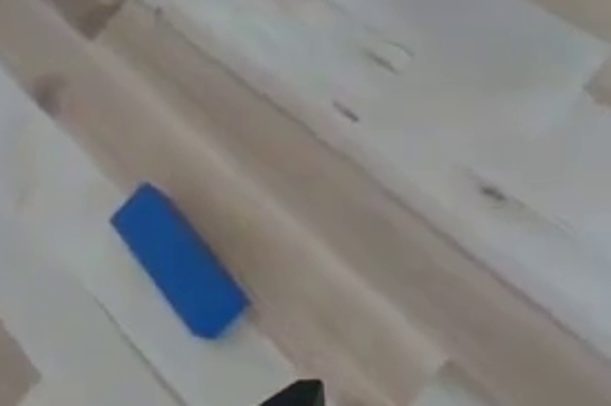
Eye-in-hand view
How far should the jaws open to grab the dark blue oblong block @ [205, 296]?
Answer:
2.7 cm
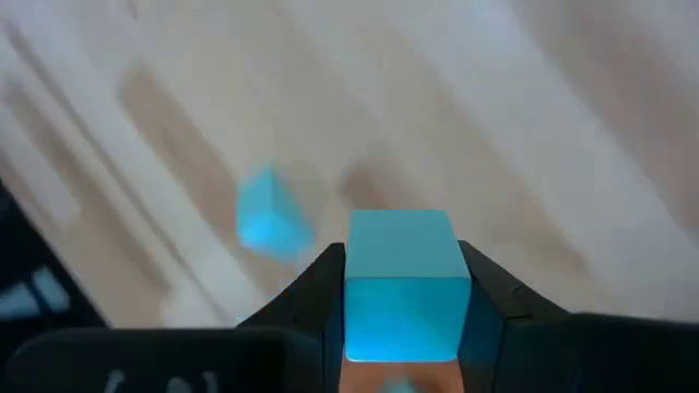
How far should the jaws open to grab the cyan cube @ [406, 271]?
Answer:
2.8 cm
